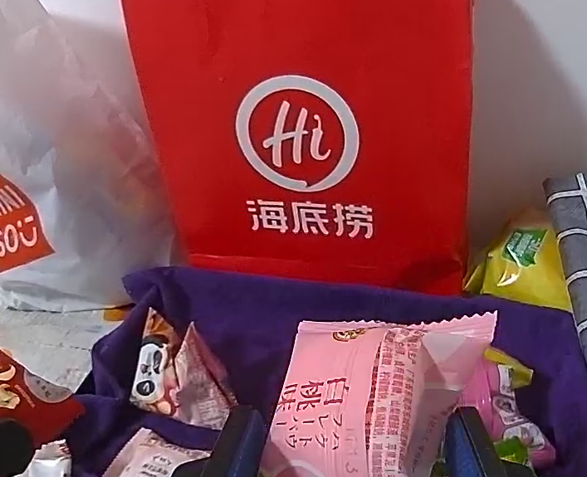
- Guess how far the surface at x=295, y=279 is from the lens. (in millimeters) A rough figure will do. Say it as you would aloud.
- four hundred two millimetres
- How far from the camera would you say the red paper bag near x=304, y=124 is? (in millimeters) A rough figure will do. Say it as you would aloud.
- three hundred twenty-six millimetres
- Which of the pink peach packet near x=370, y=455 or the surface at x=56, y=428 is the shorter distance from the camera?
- the pink peach packet near x=370, y=455
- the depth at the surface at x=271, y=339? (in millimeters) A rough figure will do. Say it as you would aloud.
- three hundred eighty-nine millimetres
